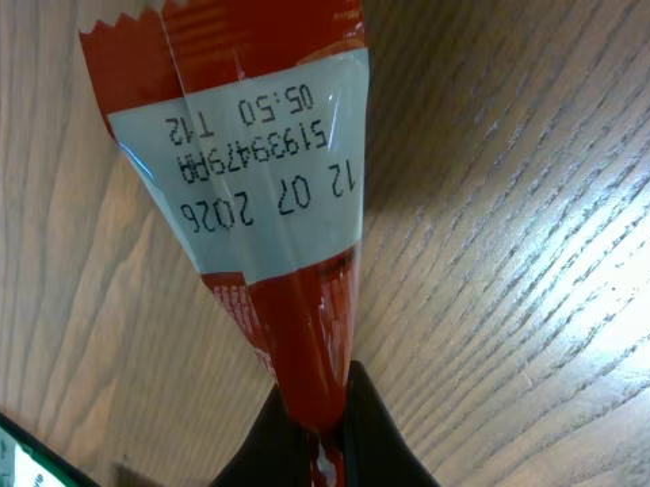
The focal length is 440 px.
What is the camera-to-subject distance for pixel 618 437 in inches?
5.33

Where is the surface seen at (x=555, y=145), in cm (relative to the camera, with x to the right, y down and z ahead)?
(5.8, -2.5, 11.1)

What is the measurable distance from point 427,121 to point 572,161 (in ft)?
0.12

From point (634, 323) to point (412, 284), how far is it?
6.1 centimetres

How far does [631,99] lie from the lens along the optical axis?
10.2 cm

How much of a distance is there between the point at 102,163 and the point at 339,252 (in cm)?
13.6

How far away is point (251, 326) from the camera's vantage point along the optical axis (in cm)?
7.2

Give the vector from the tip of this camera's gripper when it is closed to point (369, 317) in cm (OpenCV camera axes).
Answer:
(1.7, -0.9, 5.6)

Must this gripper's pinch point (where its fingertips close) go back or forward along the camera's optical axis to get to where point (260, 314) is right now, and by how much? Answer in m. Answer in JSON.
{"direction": "back", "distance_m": 0.024}

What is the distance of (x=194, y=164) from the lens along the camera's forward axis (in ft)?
0.22

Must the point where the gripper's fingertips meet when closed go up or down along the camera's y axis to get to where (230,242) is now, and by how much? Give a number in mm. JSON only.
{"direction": "up", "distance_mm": 34}

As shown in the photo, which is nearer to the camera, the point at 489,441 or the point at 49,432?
the point at 489,441

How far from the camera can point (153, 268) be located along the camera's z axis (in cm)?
18.1

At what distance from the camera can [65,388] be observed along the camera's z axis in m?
0.24

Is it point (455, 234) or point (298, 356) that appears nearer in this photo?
point (298, 356)

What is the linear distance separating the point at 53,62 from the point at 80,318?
0.389ft

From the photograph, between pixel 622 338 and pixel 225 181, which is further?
pixel 622 338

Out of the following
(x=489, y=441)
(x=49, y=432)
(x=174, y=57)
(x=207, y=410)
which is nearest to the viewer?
(x=174, y=57)

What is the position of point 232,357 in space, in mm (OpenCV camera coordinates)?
(-39, 48, 183)

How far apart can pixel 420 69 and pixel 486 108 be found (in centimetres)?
2.0

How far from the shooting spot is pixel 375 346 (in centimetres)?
15.5

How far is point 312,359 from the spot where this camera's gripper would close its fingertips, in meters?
0.03

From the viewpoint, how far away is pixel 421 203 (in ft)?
0.42

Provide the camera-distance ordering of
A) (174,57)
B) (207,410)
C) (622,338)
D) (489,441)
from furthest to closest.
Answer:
1. (207,410)
2. (489,441)
3. (622,338)
4. (174,57)

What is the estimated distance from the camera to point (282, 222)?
0.222 feet

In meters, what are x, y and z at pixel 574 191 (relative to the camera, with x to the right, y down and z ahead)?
(0.064, -0.013, 0.114)

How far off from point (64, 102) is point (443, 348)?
16.5cm
